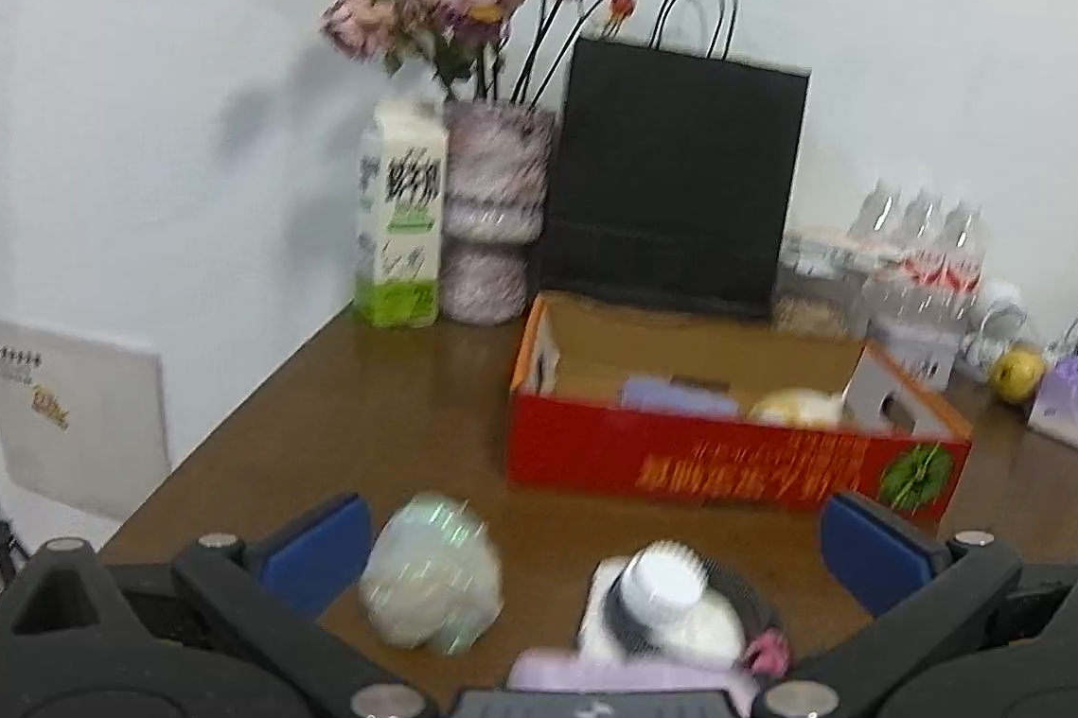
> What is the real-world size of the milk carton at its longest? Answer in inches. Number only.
9.4
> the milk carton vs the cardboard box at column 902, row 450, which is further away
milk carton
